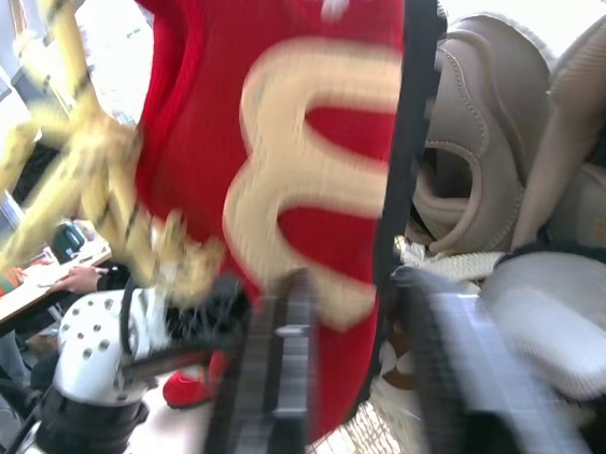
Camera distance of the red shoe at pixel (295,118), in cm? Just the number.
9.1
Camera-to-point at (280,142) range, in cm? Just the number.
9.2
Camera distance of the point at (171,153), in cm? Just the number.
10.7
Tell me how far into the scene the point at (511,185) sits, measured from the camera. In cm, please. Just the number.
18.0
